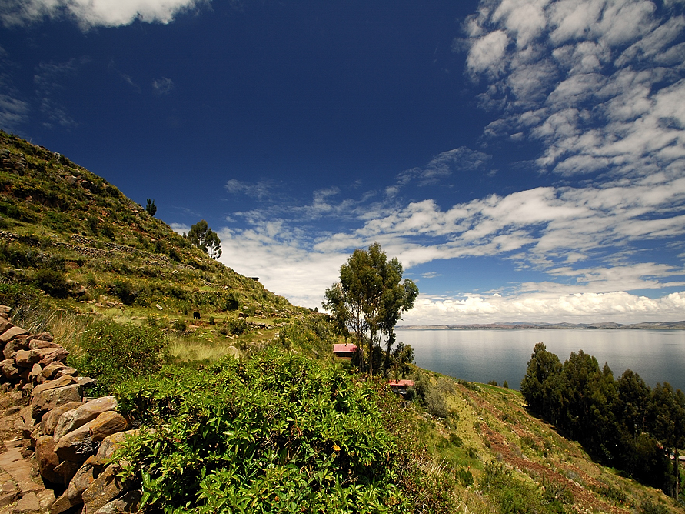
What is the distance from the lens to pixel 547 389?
136 feet

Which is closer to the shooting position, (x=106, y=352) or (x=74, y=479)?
(x=74, y=479)

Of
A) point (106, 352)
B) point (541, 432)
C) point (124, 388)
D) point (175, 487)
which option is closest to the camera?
point (175, 487)

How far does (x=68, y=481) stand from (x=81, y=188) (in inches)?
1304

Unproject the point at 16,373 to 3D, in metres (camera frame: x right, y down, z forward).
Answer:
(-5.86, 2.10, 4.83)

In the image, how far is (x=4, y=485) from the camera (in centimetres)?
283

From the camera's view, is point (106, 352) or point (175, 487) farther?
point (106, 352)

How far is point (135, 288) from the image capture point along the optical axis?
1412 cm

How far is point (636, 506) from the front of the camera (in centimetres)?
1611

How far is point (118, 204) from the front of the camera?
2842 centimetres

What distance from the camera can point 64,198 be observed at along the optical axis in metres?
22.4

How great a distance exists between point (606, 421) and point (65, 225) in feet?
190

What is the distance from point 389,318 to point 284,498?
21110mm

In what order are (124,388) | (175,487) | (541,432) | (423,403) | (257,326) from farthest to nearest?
(541,432) > (423,403) > (257,326) > (124,388) > (175,487)

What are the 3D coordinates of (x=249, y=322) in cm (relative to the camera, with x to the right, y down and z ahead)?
(-550, 388, 1590)

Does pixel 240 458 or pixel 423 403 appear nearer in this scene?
pixel 240 458

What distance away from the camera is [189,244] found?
32341 millimetres

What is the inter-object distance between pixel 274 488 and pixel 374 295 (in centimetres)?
1955

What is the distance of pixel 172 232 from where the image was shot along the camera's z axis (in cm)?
3247

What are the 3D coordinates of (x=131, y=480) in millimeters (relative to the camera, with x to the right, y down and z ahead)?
(-1911, 2032, 2437)

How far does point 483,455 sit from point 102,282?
20.8 metres

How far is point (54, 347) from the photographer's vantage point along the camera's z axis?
17.1 feet

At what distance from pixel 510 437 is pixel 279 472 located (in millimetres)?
25955
